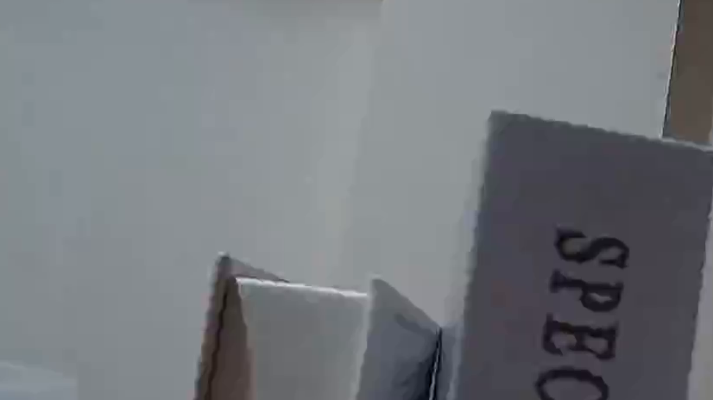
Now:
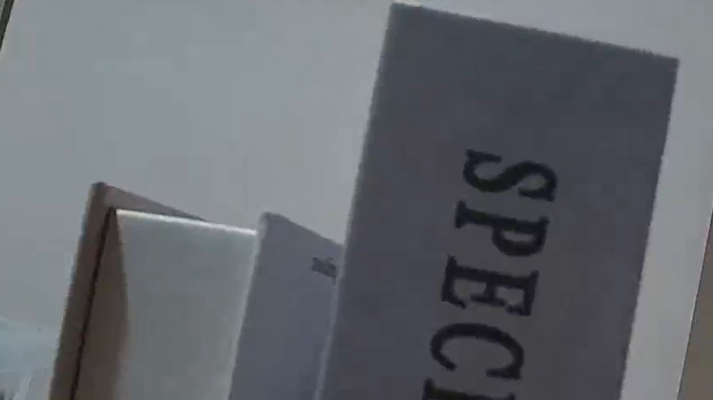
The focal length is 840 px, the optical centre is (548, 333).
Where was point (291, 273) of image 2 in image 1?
[386, 328]
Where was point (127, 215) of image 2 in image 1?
[247, 284]
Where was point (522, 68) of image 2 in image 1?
[599, 163]
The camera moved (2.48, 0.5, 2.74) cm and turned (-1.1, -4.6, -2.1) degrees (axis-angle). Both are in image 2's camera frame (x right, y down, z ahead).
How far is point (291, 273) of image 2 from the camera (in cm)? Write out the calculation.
Same point in image 1: (386, 328)
Lens distortion: small
With the camera's turn undone = (386, 328) rotated by (1.1, 4.6, 2.1) degrees = (456, 307)
Parallax in x = 456 − 291 = 165 px
Pixels from centre = 456 − 548 = -92 px
Depth = (focal length × move right − pixels from centre × move ahead) ÷ parallax = (840 × 2.48 − (-92) × 2.74) ÷ 165 = (2083.2 − (-252.08)) ÷ 165 = 2335.28 ÷ 165 = 14.2 cm
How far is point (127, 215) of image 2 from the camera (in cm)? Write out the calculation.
Same point in image 1: (247, 284)
Lens distortion: too large to triangulate
Depth ≈ 13.2 cm
